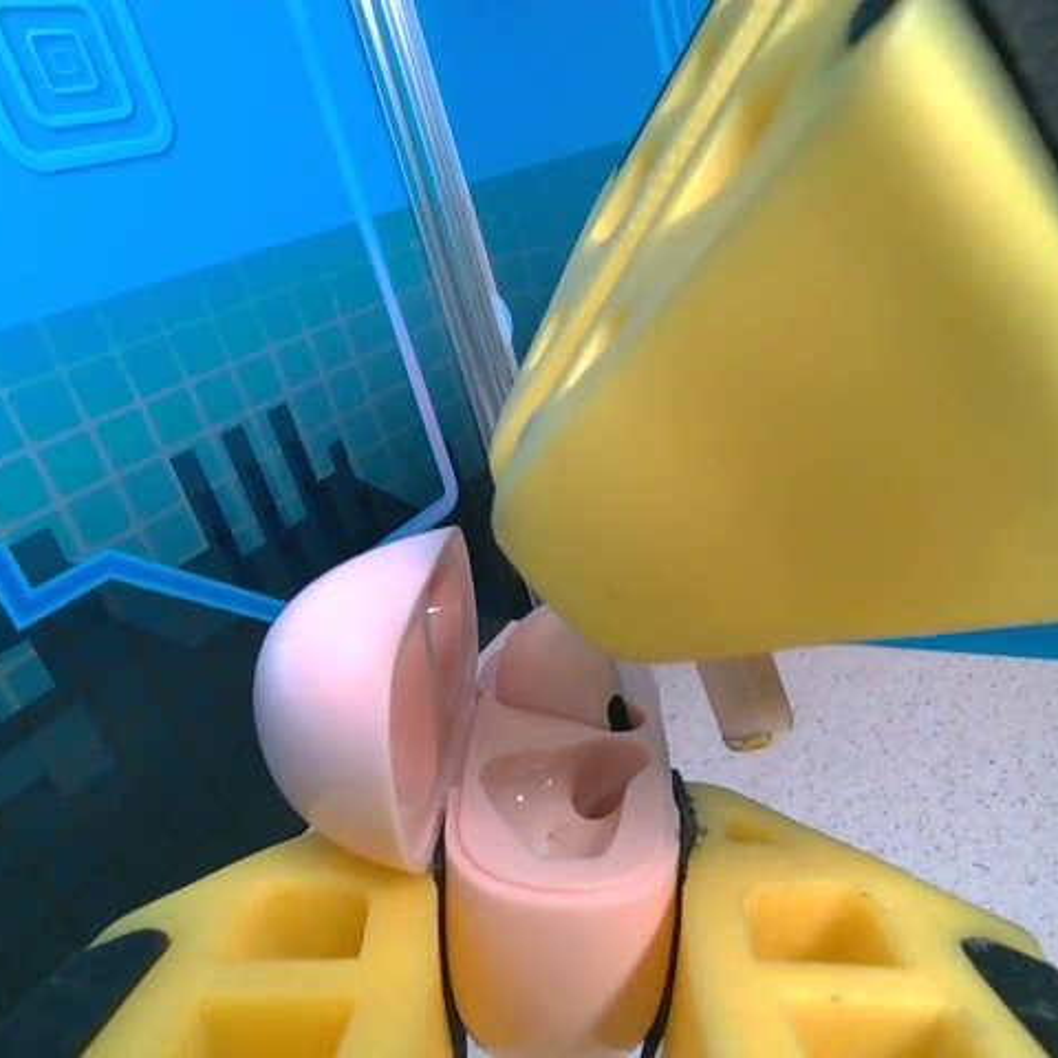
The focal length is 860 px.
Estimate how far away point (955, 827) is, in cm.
49.8
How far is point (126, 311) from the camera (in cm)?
54.0
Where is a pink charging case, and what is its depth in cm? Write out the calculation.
Pixel: (536, 759)
Edge pixels: (337, 569), (664, 985)
Span in the image = √((664 - 337)² + (985 - 569)²) = 529 px
Actual span ≈ 4.6 cm
Distance = focal length × actual span / span in the image = 860 × 4.6 / 529 = 7.5 cm
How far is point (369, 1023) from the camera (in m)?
0.058
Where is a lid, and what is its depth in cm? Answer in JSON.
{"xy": [364, 671], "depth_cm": 6.9}
